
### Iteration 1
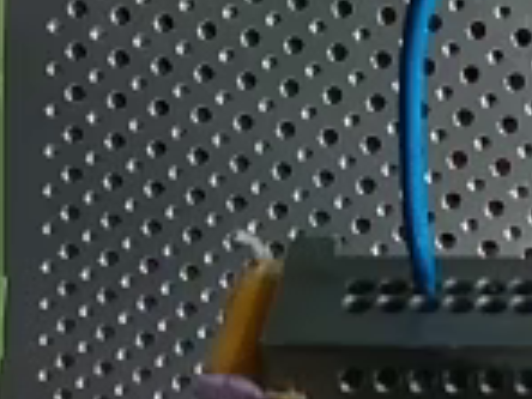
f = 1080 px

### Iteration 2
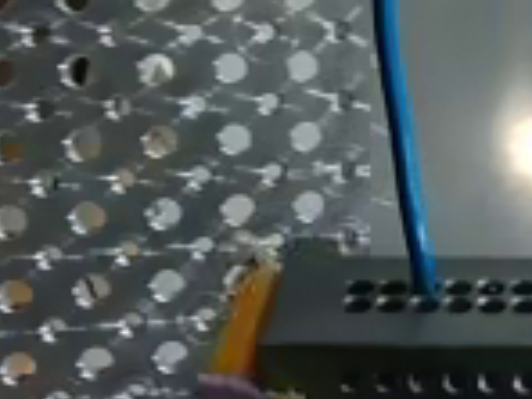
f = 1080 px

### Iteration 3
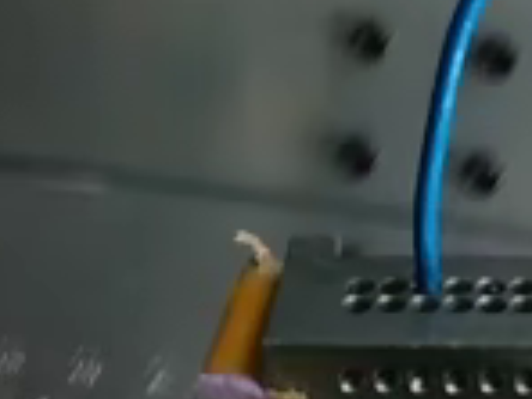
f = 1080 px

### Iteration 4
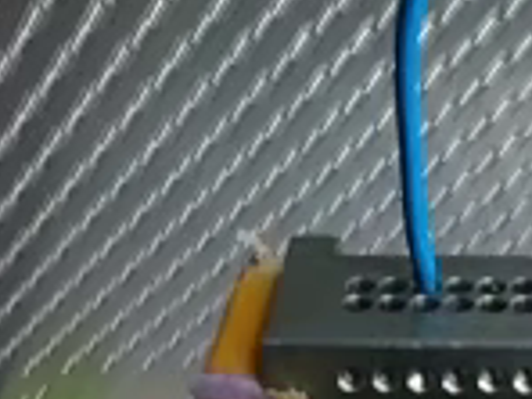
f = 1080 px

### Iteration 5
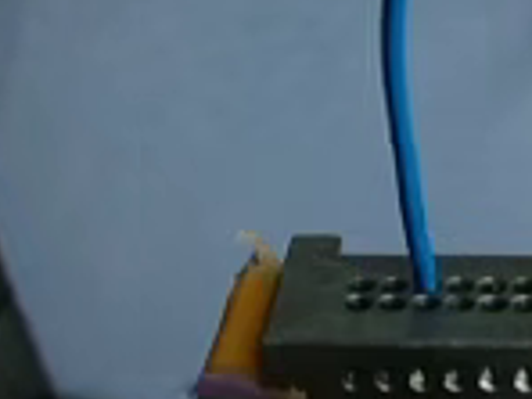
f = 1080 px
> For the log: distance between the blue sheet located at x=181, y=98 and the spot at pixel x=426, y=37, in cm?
19.1
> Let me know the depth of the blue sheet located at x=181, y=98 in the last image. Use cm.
81.3
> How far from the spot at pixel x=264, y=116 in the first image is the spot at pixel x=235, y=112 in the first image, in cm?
1.4
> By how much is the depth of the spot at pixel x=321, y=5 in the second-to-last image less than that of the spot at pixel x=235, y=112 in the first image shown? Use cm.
17.1
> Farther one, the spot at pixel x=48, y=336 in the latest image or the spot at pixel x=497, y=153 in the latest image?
spot at pixel x=48, y=336 in the latest image
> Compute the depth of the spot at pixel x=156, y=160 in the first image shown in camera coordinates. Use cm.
52.1
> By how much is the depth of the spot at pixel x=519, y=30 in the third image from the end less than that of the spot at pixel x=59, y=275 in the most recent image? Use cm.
69.2
